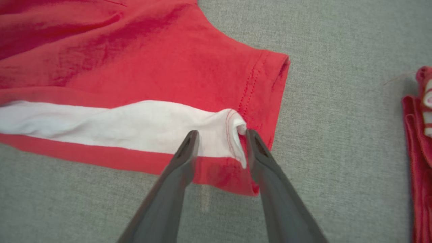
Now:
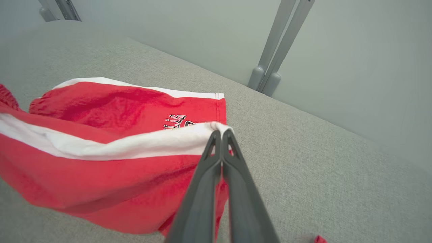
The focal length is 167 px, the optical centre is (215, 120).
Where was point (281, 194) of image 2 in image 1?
[346, 35]
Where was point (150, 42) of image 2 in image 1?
out of view
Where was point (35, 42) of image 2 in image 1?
out of view
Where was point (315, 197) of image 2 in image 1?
[394, 30]
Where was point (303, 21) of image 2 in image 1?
out of view
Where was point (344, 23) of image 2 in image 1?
out of view
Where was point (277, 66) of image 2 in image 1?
out of view
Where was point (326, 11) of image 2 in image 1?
out of view
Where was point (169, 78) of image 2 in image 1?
out of view
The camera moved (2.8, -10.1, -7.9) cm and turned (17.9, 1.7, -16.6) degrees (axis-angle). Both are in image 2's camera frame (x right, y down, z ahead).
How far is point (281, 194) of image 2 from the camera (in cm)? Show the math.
In image 1: (346, 35)
Lens distortion: too large to triangulate
Depth by eye: about 23.9 cm
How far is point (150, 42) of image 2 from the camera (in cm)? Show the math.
In image 1: out of view, so can't triangulate
Depth by eye: about 73.8 cm
